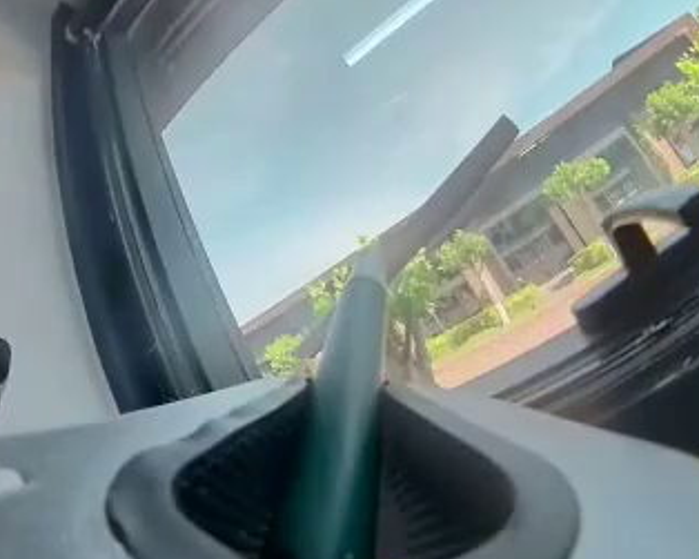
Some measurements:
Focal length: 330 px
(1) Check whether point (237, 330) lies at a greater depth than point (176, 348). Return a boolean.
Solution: true
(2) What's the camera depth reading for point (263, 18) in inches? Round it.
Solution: 17 inches
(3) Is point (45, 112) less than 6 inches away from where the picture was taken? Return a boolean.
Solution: false
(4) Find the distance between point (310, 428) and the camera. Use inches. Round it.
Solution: 4 inches
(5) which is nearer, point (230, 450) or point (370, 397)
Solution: point (230, 450)
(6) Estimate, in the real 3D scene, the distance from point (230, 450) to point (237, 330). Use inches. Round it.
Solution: 14 inches
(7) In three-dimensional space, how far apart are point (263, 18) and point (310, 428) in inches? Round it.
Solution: 23 inches
